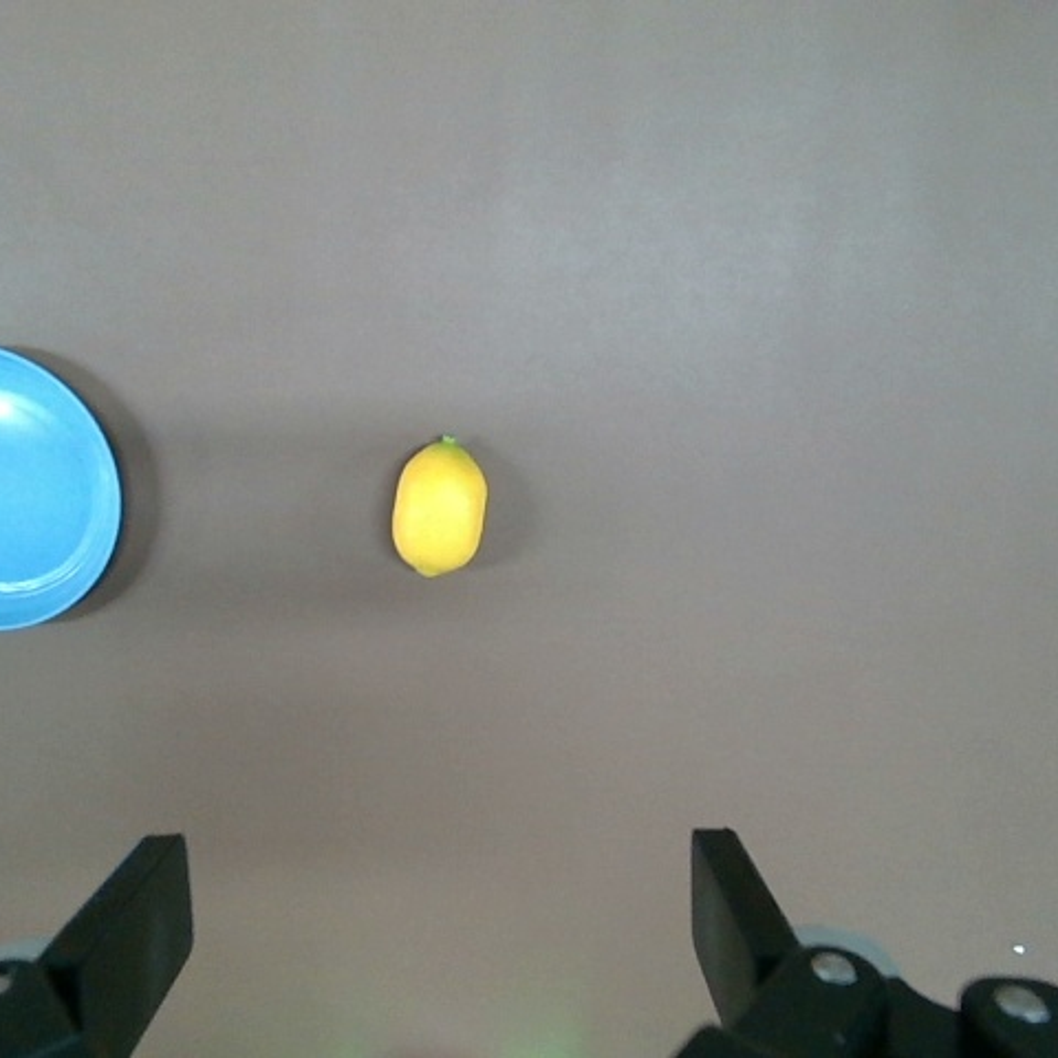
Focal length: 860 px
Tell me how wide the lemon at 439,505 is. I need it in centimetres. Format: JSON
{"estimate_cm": 6.1}
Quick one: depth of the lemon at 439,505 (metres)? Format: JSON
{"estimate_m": 0.538}
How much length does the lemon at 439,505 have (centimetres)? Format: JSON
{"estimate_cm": 9.3}
